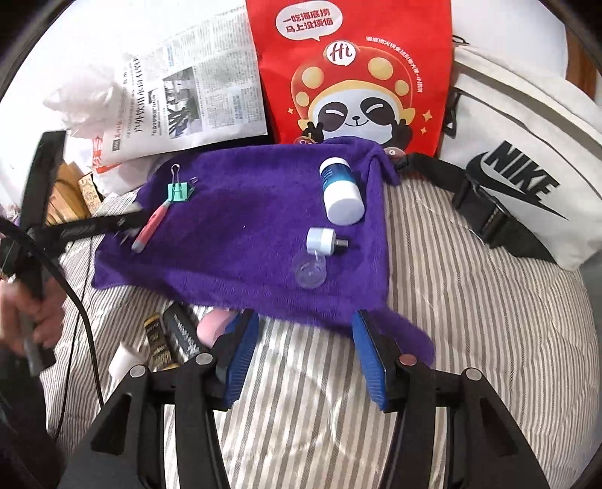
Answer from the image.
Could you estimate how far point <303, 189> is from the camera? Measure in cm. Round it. approx. 26 centimetres
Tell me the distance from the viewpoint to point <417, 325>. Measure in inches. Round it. approx. 6 inches
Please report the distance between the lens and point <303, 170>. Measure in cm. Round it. approx. 28 centimetres
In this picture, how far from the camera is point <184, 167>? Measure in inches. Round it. approx. 12 inches
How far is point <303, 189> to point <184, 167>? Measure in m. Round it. approx. 0.21 metres
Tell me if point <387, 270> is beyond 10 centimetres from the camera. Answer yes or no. yes
